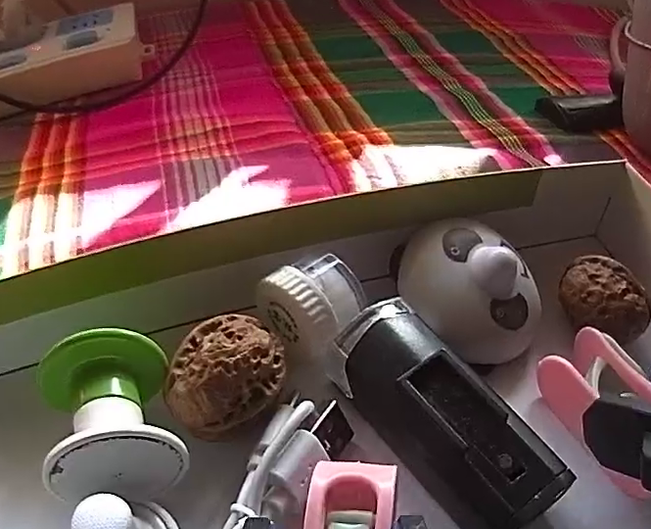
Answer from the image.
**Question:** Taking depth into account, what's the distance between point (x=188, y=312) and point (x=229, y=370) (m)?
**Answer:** 0.044

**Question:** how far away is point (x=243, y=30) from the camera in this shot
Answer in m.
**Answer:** 0.361

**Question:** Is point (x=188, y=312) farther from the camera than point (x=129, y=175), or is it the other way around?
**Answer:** point (x=129, y=175)

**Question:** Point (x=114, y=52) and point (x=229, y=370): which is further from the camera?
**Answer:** point (x=114, y=52)

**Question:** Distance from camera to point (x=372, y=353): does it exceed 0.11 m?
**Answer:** Yes

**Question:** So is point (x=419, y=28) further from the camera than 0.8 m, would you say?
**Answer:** No

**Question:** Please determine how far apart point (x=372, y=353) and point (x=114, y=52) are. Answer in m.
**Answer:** 0.234

